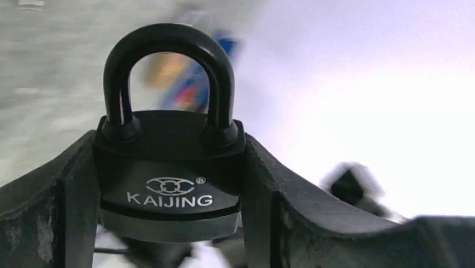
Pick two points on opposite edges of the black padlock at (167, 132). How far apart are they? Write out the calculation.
True span ≈ 5.3 cm
Edges: (98, 126), (245, 140)
Apparent span = √((245 - 98)² + (140 - 126)²) = 148 px
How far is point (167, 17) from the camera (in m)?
0.384
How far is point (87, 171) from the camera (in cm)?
11.2
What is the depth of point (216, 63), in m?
0.113
